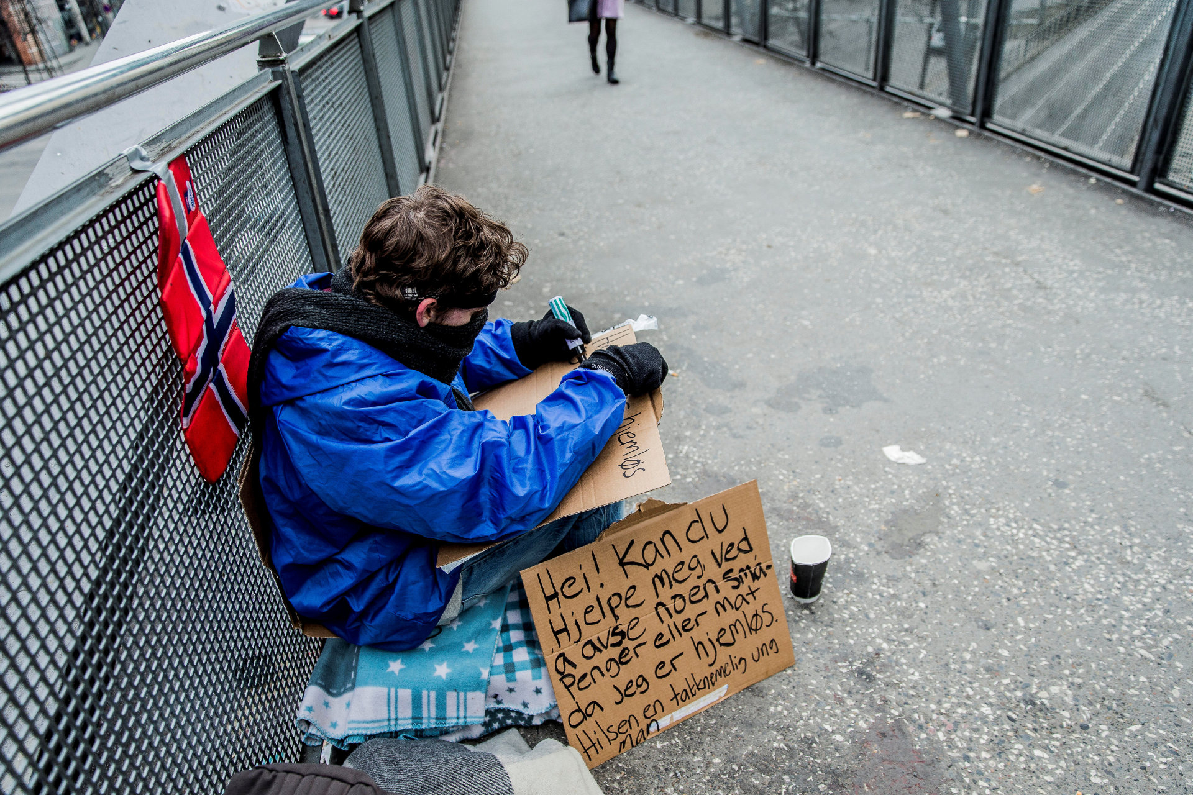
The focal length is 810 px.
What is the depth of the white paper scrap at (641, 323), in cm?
225.2
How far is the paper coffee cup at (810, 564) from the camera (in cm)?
236.9
